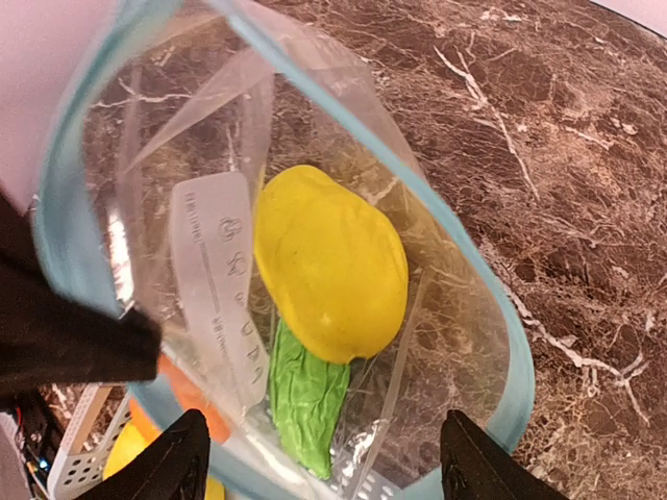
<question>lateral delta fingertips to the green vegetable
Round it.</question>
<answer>1 centimetre left</answer>
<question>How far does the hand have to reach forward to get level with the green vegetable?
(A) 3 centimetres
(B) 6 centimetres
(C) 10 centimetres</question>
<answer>(B) 6 centimetres</answer>
